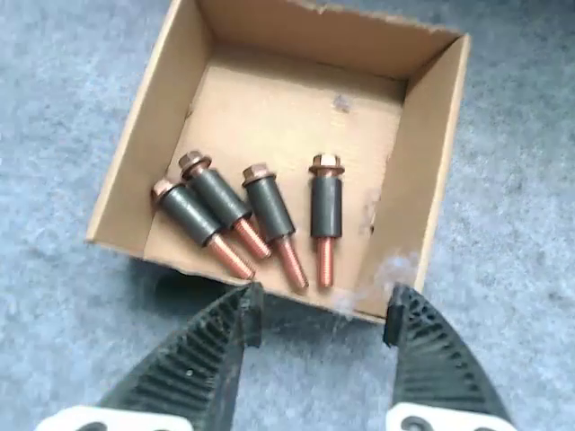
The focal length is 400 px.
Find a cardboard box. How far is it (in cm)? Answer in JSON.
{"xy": [278, 83], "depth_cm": 25.2}
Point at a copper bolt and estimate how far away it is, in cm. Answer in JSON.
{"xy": [216, 244], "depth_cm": 21.9}
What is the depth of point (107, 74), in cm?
26.1
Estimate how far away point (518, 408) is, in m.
0.208
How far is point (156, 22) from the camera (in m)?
0.269
